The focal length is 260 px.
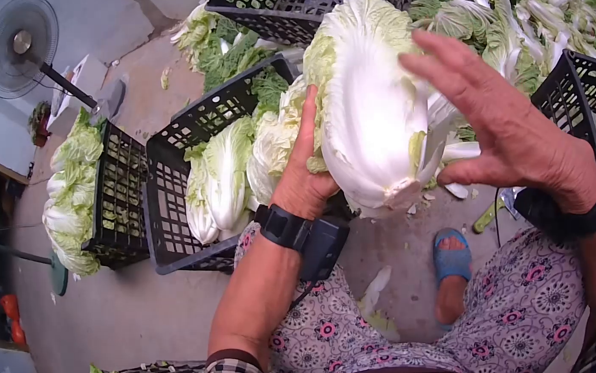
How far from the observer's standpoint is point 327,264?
25.6 cm

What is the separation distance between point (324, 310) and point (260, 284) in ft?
0.356

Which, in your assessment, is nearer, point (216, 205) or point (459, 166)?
point (459, 166)

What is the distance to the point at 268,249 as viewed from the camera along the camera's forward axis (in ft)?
0.875

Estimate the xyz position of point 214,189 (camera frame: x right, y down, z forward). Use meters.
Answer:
(-0.195, 0.008, 0.595)

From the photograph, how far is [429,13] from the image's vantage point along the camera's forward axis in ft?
1.673

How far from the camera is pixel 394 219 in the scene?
0.607m

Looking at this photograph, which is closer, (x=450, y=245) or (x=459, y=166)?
(x=459, y=166)

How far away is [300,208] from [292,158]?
0.052 m

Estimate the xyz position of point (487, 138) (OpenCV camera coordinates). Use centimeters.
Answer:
(13.1, -3.3, 14.5)

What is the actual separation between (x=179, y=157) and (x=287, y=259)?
54.9cm

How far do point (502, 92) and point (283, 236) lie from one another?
0.782 feet

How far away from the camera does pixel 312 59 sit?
27.2 centimetres

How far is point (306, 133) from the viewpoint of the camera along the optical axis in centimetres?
25.8

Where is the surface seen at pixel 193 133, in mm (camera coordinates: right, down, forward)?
(-275, -135, 638)

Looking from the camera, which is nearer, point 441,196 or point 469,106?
point 469,106

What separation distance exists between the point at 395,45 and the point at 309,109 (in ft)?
0.354

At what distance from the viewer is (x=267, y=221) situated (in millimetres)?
272

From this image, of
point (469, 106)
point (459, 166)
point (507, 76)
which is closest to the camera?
point (469, 106)

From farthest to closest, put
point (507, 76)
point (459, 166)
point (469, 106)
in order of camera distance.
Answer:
point (507, 76), point (459, 166), point (469, 106)

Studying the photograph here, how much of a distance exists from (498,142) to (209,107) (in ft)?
1.910

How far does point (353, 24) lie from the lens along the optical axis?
26.2 cm

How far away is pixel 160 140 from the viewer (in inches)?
23.67
